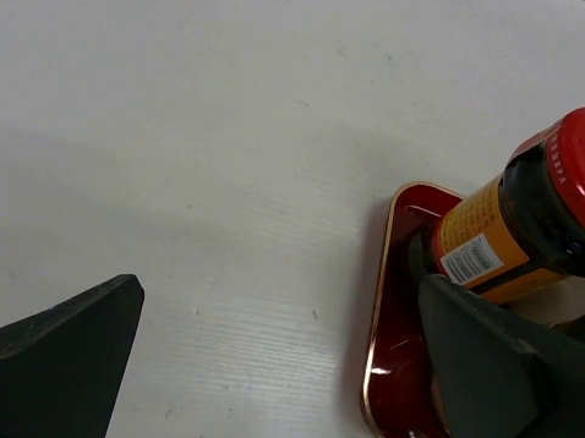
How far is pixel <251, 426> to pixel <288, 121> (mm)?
191 millimeters

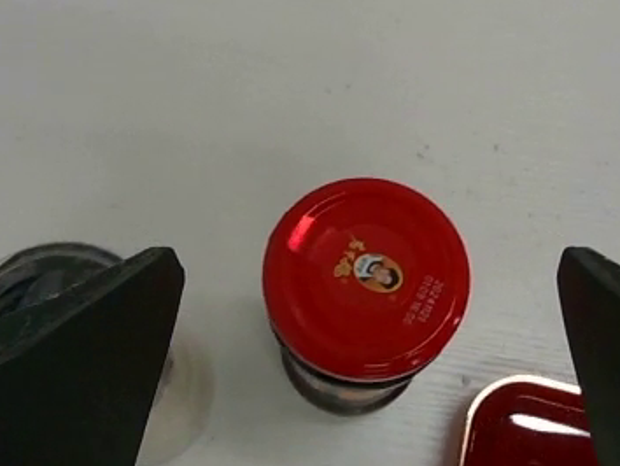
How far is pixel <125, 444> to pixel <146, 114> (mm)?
285 millimeters

